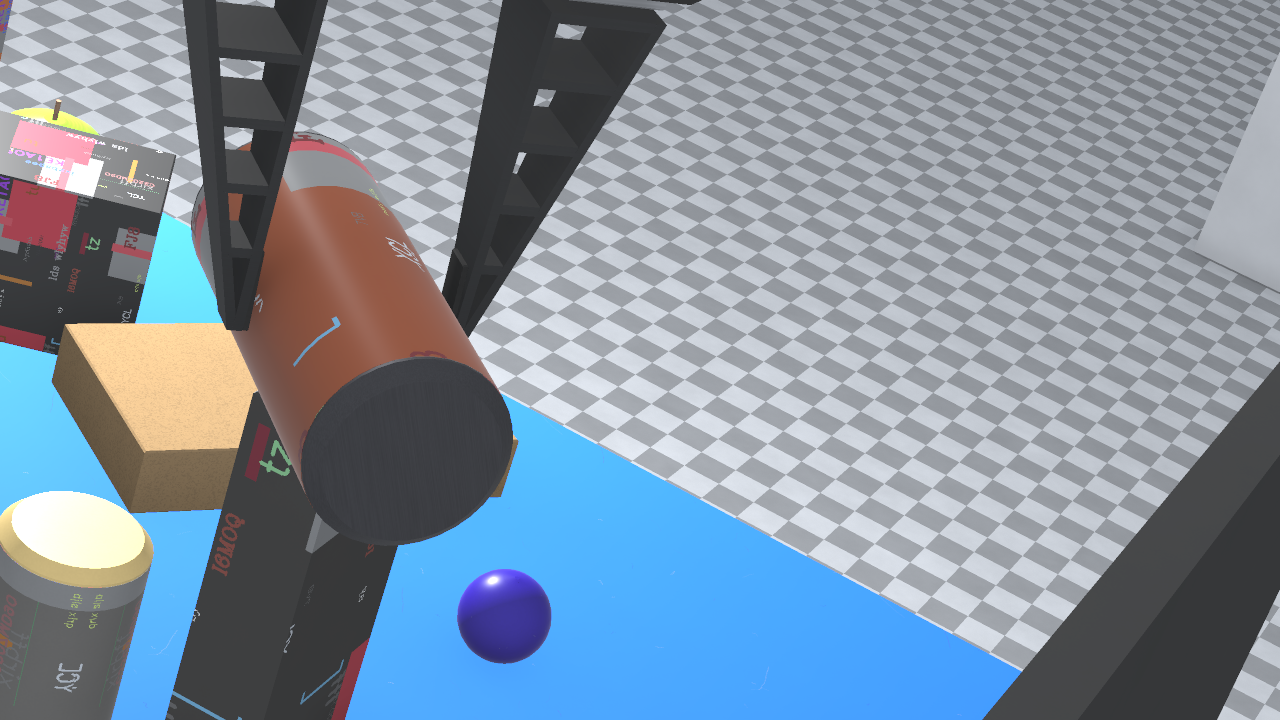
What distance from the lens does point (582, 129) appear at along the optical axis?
28.80 inches

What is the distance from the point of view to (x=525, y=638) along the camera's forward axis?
1196mm

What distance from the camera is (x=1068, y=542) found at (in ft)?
9.528

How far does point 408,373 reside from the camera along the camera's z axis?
0.683m

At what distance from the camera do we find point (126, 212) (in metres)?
1.291

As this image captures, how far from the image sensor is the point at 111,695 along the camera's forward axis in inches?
39.07

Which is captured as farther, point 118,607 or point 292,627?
point 292,627

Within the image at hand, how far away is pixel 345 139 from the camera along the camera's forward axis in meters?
3.220

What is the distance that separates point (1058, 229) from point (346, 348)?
2.976m

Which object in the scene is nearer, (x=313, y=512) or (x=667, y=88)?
(x=313, y=512)

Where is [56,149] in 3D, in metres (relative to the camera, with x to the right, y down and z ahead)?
(-0.267, -0.096, 1.317)

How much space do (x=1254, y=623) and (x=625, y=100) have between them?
2377 mm

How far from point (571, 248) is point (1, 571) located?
2.203 meters

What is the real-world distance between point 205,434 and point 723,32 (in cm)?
266.9

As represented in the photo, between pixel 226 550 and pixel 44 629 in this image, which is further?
pixel 226 550

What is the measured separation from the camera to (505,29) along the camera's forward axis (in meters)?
0.731

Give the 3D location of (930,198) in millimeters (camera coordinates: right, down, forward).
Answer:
(360, -200, 3569)
